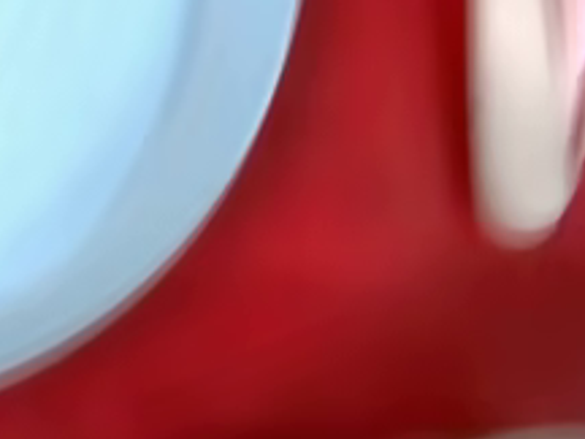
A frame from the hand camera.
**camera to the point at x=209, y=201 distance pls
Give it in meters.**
about 0.179 m

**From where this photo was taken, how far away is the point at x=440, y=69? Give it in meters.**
about 0.205 m

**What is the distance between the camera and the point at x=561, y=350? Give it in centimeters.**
about 21.6 cm

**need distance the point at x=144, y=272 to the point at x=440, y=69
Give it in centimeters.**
about 8.0 cm

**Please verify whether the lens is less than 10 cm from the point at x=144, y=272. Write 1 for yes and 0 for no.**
0

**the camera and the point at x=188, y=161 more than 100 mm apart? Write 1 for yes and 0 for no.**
1

